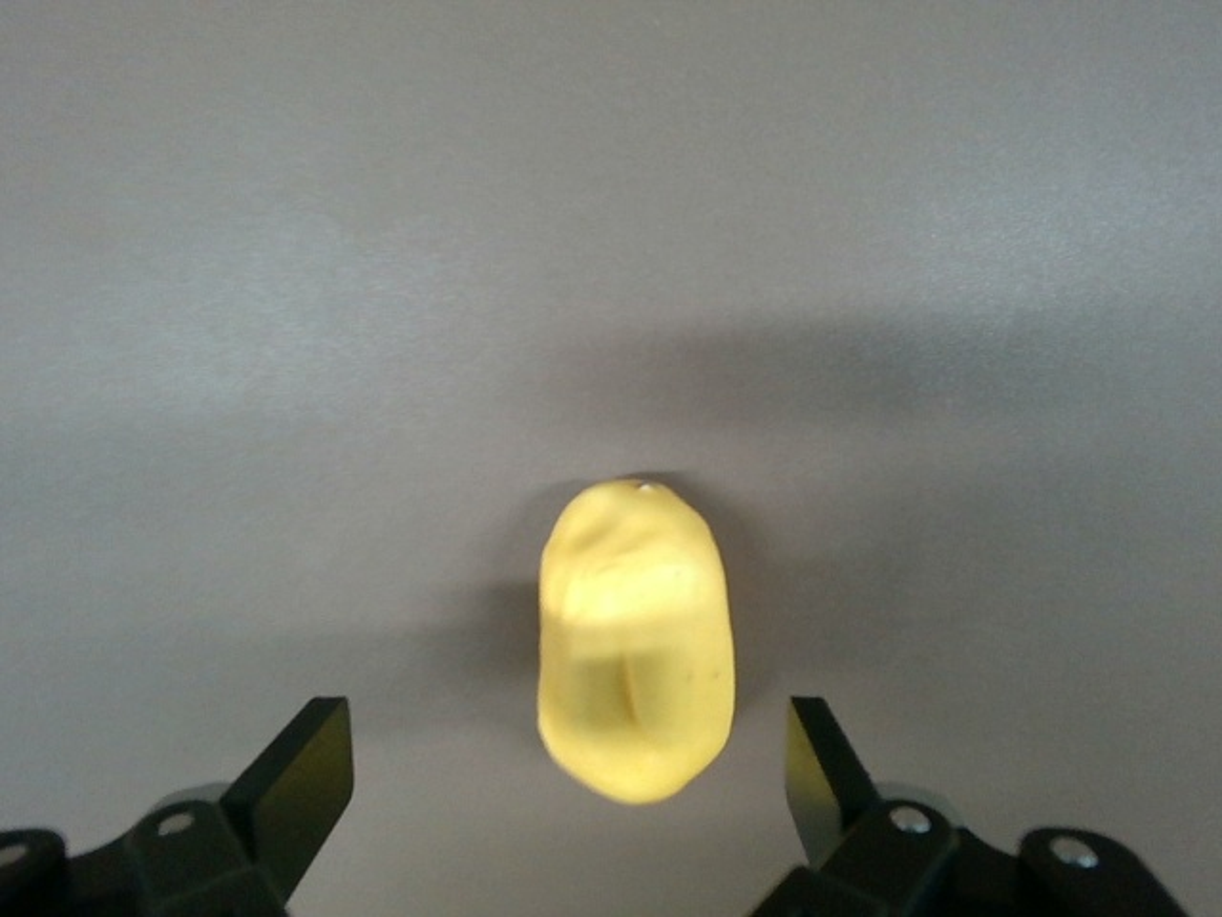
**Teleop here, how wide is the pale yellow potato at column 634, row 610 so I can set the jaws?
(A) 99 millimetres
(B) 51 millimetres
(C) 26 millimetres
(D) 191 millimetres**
(B) 51 millimetres

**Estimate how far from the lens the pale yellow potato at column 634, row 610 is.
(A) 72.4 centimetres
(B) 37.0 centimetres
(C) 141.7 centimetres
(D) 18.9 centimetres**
(D) 18.9 centimetres

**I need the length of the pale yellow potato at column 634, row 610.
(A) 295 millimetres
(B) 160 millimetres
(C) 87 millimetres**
(C) 87 millimetres

